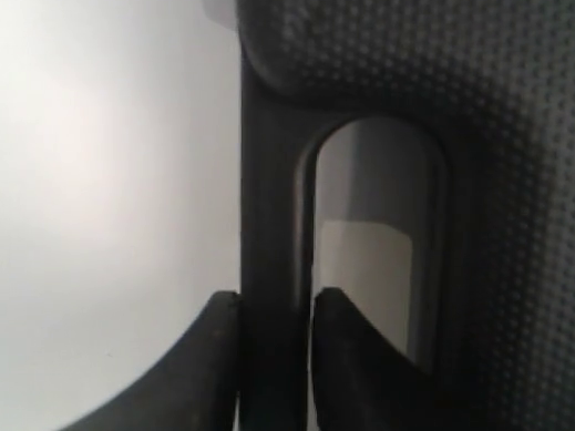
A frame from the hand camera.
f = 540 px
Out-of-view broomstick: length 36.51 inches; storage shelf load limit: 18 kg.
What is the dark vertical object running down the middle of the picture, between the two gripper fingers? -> A black handle
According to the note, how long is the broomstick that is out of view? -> The broomstick is 36.51 inches long.
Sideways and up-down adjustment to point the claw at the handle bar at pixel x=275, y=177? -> Left by 0.1 centimeters and up by 4.2 centimeters.
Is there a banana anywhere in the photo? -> No, there is no banana in the photo.
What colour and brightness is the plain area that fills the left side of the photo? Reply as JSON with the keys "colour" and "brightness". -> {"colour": "white", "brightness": "light"}
